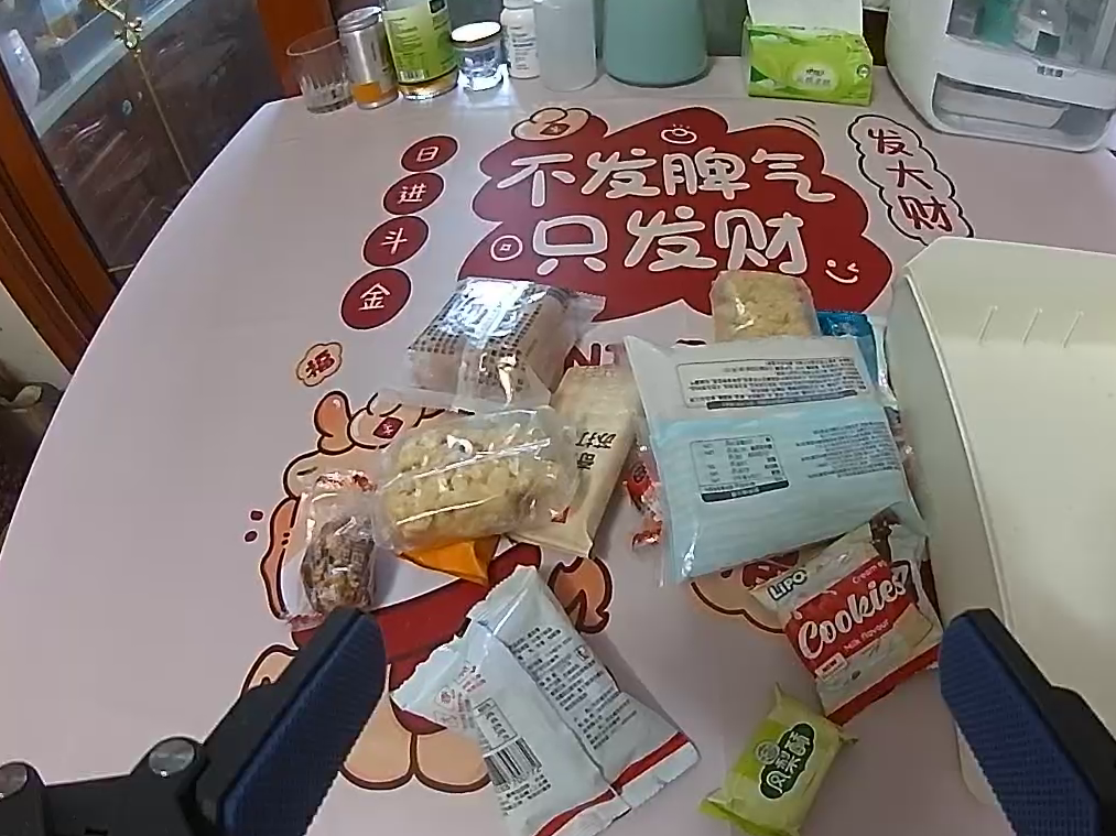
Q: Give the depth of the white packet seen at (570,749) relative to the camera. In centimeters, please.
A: 25.7 cm
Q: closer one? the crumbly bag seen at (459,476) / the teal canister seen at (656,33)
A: the crumbly bag
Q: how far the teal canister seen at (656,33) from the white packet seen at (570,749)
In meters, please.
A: 0.634 m
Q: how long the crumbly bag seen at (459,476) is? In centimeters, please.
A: 9.9 cm
